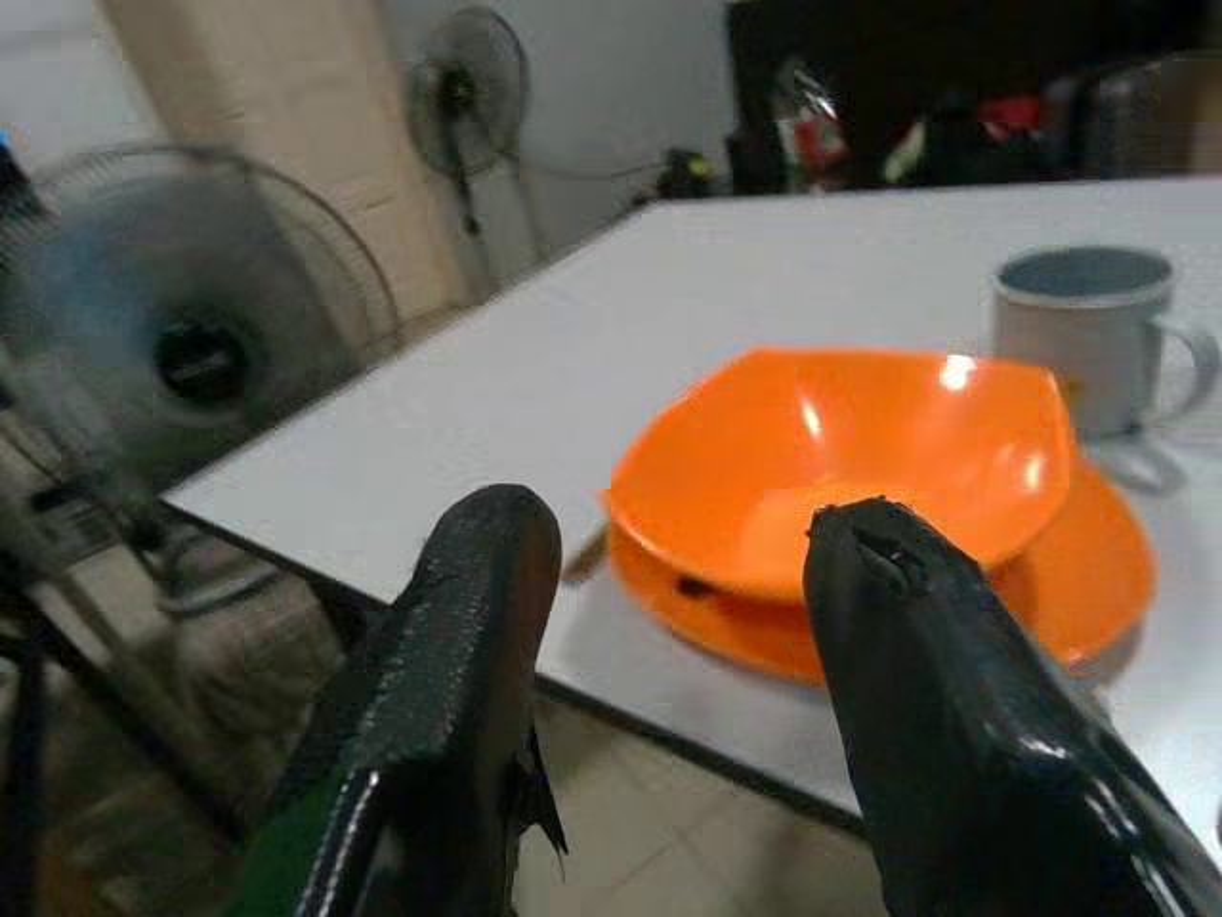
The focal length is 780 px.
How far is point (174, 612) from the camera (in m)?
0.94
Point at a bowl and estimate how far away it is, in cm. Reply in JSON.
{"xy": [961, 438], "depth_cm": 36.0}
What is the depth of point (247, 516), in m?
0.55
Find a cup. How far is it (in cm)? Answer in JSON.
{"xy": [1079, 310], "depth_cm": 36.4}
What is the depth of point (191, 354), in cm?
85.6
